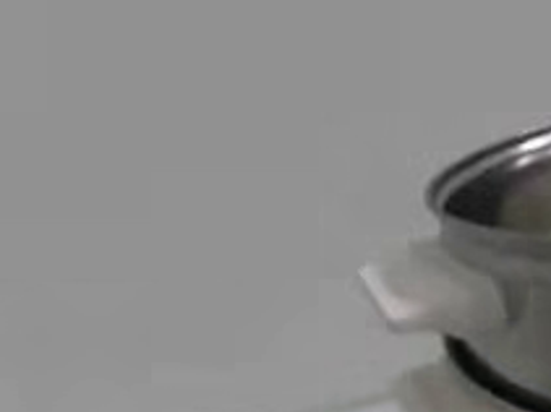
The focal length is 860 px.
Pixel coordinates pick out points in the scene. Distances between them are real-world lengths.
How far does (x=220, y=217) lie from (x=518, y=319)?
354 mm

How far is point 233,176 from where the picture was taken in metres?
0.66

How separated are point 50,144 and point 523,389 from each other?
16.17 inches

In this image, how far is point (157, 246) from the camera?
26.09 inches

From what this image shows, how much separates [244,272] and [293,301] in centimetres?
4.6

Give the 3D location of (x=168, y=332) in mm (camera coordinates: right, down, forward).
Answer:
(-87, 101, 676)

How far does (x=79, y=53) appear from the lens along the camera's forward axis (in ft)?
2.07

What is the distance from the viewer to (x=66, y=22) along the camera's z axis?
2.052 feet

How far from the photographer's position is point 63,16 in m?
0.62

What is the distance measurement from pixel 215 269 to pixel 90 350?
0.393 ft

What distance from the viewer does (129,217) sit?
65.6 cm

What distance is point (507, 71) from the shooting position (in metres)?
0.67

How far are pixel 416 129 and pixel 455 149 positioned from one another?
0.114 feet

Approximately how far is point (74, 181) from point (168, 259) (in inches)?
3.73

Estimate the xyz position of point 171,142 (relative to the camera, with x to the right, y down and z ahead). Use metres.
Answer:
(-0.081, -0.048, 0.650)

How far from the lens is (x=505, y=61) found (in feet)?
2.21

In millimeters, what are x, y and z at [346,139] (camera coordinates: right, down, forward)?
(50, -49, 667)

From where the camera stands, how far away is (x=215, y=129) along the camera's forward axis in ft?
2.14
